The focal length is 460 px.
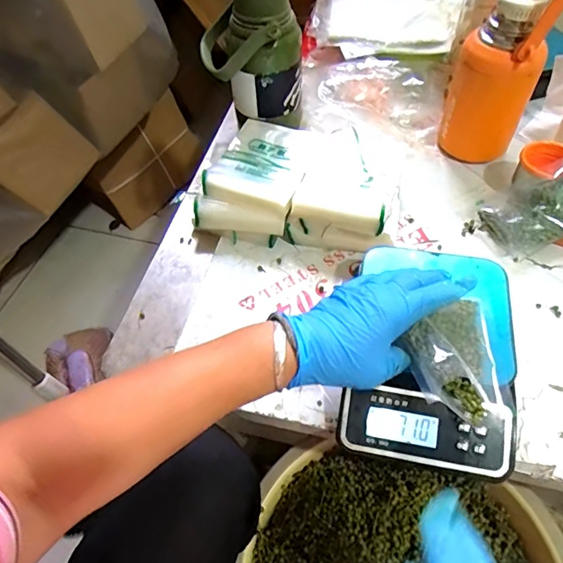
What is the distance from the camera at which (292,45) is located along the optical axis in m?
0.59

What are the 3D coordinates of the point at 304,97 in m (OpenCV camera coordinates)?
(0.036, -0.282, 0.705)

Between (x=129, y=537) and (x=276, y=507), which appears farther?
(x=276, y=507)

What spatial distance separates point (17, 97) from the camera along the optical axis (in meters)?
0.69

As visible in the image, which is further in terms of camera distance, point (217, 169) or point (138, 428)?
point (217, 169)

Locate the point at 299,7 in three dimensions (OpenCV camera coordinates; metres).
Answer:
(0.033, -0.509, 0.855)

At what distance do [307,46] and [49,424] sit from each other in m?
0.77

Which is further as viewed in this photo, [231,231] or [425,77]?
[425,77]

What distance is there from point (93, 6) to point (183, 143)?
48.4cm

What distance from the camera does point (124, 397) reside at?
0.30 m

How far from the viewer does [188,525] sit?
39.3 cm

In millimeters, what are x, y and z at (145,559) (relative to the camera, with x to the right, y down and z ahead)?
(-110, 224, 372)

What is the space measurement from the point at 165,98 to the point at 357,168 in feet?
2.38

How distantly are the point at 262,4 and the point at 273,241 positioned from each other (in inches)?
11.08

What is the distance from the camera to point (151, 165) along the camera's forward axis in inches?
45.40

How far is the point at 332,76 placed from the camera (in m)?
0.70

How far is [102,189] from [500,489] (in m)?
0.99

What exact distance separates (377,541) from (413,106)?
58.0cm

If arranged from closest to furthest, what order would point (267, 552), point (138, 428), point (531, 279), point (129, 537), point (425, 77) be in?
1. point (138, 428)
2. point (129, 537)
3. point (267, 552)
4. point (531, 279)
5. point (425, 77)

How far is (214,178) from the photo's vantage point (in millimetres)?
559

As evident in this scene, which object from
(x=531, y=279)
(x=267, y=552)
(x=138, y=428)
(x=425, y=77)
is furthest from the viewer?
(x=425, y=77)

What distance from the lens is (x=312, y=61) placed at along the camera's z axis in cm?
80.0

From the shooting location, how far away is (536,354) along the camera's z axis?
47.2cm
